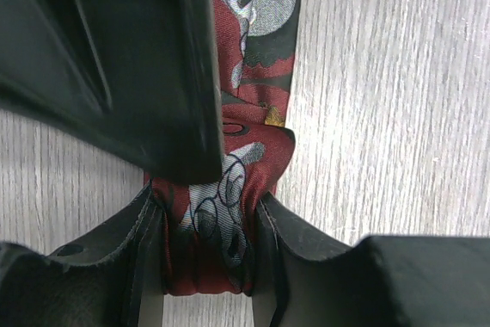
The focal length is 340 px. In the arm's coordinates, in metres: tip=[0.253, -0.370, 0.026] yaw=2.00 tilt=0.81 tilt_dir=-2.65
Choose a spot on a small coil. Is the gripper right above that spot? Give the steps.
Small coil: at (213, 220)
Where the gripper would land: (208, 186)
Gap right in the picture ~ 0.005 m
Gap up in the picture ~ -0.006 m
Picture right, in the arm's axes = (cos(yaw), sin(yaw)) = (cos(2.00), sin(2.00)) = (-0.416, 0.909)
Picture up, in the arm's axes = (-sin(yaw), cos(yaw)) = (-0.909, -0.416)
Move = gap right * picture right + gap up * picture up = 0.005 * (-0.416, 0.909) + (-0.006) * (-0.909, -0.416) = (0.003, 0.007) m
New position = tip + move = (0.253, -0.370) + (0.003, 0.007) = (0.256, -0.363) m
Length of the move = sqrt(0.003**2 + 0.007**2) = 0.008 m
Lined up (within 0.02 m)? 0.008 < 0.02, so yes
